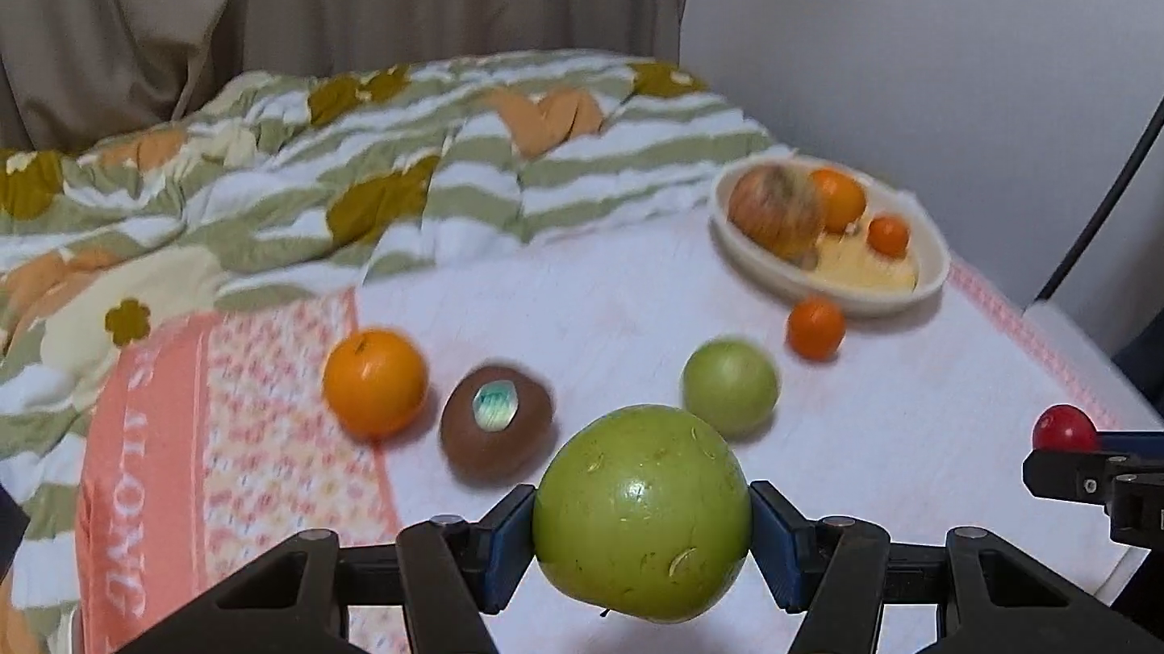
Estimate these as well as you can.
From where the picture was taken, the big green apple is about 12 centimeters away.
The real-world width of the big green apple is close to 5 centimeters.
